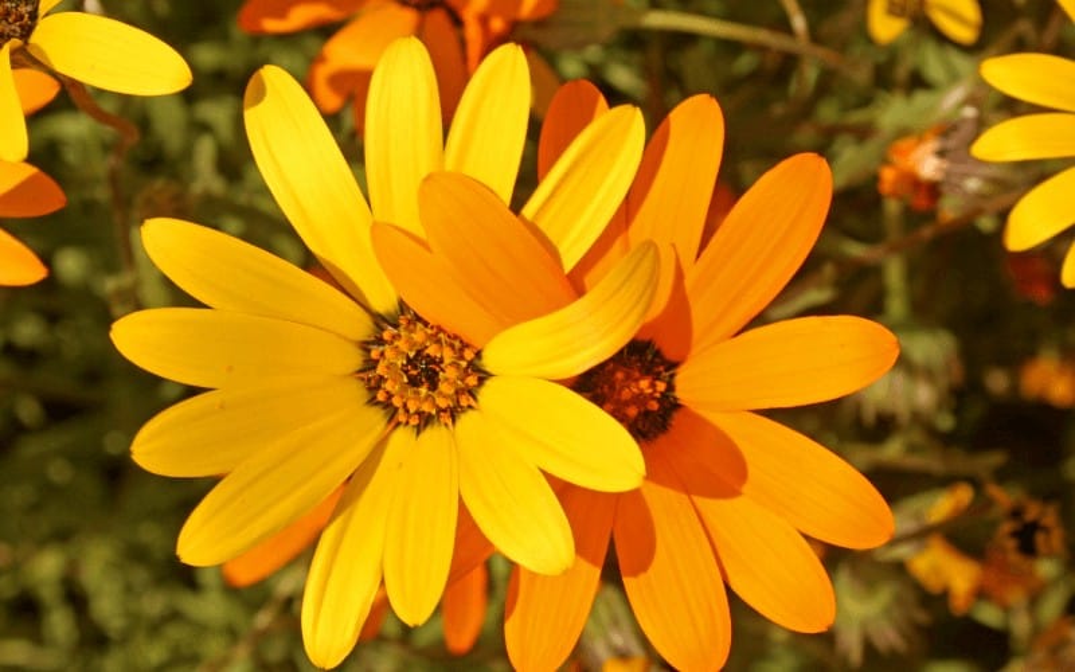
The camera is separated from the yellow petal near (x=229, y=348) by 216 mm.
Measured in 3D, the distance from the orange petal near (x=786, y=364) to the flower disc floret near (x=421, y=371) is 44 mm.
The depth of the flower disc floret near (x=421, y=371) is 227 mm.
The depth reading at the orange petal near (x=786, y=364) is 214 mm.
